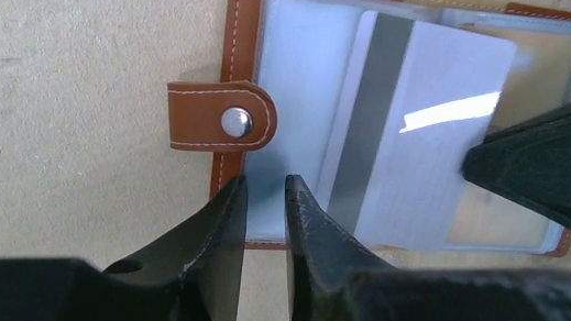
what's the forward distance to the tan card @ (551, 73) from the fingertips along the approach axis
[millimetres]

About 36 millimetres, forward only.

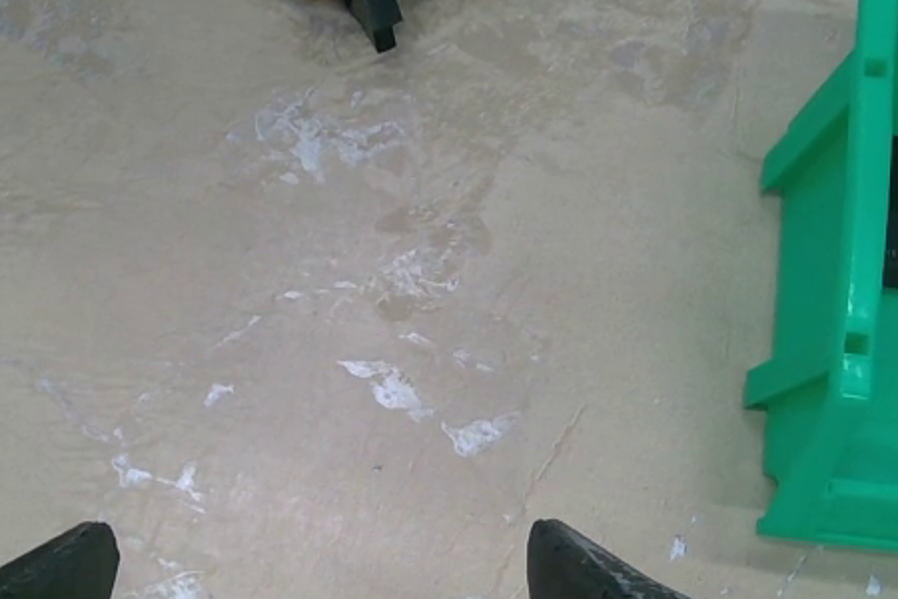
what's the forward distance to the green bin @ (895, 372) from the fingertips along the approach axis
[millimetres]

About 127 millimetres, forward only.

